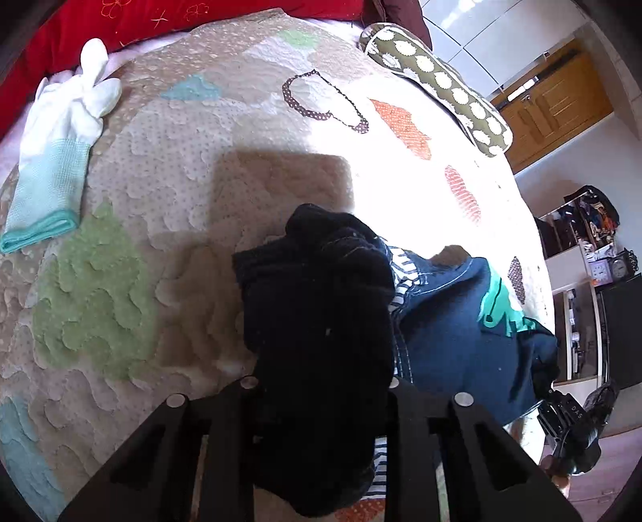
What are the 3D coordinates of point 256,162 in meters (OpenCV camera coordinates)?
(-0.041, -0.071, 0.148)

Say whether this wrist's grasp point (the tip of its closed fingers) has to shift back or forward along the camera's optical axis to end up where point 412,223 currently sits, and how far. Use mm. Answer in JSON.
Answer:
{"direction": "forward", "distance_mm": 72}

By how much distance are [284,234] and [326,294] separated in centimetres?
5.6

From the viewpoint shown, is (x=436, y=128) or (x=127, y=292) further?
(x=436, y=128)

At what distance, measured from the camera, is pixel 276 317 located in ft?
0.339

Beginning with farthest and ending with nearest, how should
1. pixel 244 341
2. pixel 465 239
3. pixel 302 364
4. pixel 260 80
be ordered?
pixel 465 239 > pixel 260 80 > pixel 244 341 > pixel 302 364

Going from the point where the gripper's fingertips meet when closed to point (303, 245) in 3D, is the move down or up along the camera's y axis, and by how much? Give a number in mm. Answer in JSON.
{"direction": "up", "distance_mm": 47}

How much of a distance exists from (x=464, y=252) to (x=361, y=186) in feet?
0.452

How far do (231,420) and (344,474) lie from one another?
1.69 inches

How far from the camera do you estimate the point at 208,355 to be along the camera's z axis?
0.348 feet

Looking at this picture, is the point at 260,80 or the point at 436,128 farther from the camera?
the point at 436,128

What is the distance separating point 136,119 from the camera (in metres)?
0.111

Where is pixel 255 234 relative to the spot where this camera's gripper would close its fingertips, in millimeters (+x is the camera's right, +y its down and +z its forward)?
(-35, -55, 4)

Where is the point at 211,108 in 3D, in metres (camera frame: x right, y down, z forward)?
(-0.081, -0.121, 0.143)

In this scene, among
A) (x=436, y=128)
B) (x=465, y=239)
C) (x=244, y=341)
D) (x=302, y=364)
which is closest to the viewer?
(x=302, y=364)

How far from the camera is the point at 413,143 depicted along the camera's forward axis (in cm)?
25.9

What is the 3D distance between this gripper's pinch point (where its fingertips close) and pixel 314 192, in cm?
9.4

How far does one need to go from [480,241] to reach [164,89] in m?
0.368

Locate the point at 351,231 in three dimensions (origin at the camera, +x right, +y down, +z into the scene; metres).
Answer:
(0.016, -0.019, 0.121)

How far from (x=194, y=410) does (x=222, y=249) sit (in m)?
0.083

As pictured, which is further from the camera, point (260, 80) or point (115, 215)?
point (260, 80)

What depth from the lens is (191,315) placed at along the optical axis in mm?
108

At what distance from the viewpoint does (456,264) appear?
0.707 ft

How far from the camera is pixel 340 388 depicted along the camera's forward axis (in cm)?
8.2

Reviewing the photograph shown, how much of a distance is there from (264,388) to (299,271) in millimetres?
53

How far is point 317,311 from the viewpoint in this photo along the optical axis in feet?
0.330

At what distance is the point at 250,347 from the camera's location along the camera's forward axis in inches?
4.30
